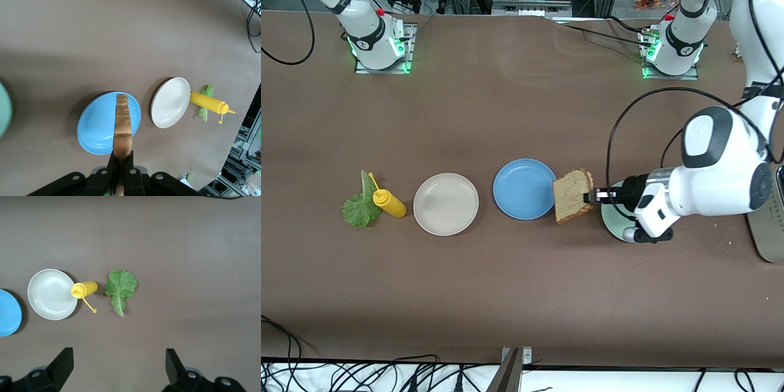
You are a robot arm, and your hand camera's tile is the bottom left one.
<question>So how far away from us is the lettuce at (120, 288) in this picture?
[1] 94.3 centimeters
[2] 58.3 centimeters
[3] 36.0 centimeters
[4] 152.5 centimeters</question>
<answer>[2] 58.3 centimeters</answer>
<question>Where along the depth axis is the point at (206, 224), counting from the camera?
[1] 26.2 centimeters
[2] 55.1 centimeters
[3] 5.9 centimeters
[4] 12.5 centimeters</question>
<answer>[2] 55.1 centimeters</answer>
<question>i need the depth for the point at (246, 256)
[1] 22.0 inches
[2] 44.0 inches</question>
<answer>[1] 22.0 inches</answer>
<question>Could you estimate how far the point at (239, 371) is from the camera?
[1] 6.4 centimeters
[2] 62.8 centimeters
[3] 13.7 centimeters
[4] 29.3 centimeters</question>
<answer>[2] 62.8 centimeters</answer>
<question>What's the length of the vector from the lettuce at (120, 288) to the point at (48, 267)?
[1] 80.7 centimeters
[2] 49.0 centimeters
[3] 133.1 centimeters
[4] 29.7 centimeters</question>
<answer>[4] 29.7 centimeters</answer>
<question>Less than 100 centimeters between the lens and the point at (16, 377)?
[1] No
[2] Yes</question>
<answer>[2] Yes</answer>
